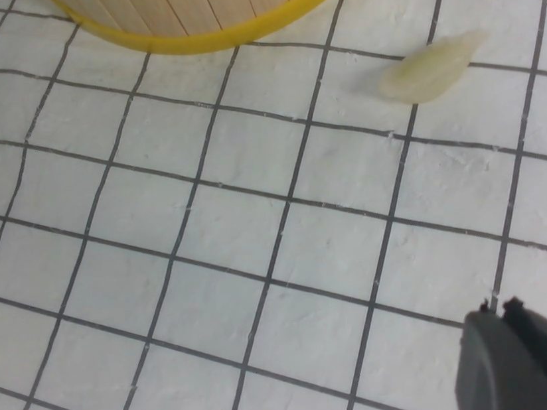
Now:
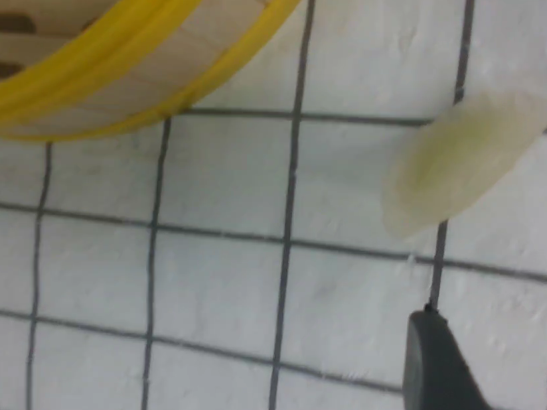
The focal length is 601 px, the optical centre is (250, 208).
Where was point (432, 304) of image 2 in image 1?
[401, 162]
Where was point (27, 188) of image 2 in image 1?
[125, 80]
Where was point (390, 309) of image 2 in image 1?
[373, 165]
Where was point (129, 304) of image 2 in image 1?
[186, 157]
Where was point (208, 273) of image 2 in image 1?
[250, 138]
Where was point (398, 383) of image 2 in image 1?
[372, 212]
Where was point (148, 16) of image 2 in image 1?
out of view
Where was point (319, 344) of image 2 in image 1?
[321, 186]
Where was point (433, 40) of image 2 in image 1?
[417, 14]
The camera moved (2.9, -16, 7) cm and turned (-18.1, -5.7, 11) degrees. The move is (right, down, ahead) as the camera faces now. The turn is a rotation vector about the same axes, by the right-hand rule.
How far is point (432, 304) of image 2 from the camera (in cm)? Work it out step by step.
Match in image 1: (401, 162)
Lens distortion: small
Without the rotation = (401, 162) rotated by (18.1, 5.7, -11) degrees = (450, -84)
Disparity in y = -84 − 304 = -388 px
Pixels from centre = -84 − 208 = -292 px
Depth = (focal length × move down − pixels from centre × move ahead) / disparity = (601 × (-16) − (-292) × 7) / (-388) = (-9616 − (-2044)) / (-388) = -7572 / (-388) = 19.5 cm
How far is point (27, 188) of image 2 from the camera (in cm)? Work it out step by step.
Match in image 1: (125, 80)
Lens distortion: small
Without the rotation = (125, 80) rotated by (18.1, 5.7, -11) degrees = (131, -110)
Disparity in y = -110 − 188 = -298 px
Pixels from centre = -110 − 208 = -318 px
Depth = (focal length × move down − pixels from centre × move ahead) / disparity = (601 × (-16) − (-318) × 7) / (-298) = (-9616 − (-2226)) / (-298) = -7390 / (-298) = 24.8 cm
